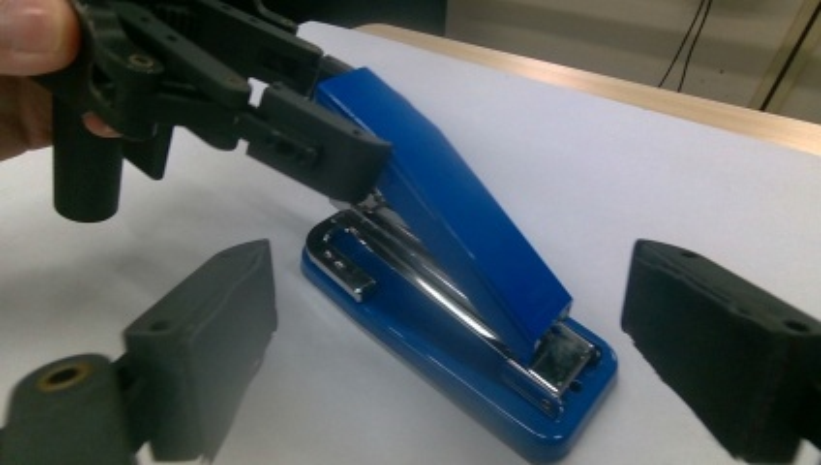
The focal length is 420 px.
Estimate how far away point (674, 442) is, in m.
0.131
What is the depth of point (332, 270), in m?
0.172
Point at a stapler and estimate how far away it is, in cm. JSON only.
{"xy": [432, 237], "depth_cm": 13.6}
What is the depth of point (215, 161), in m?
0.271
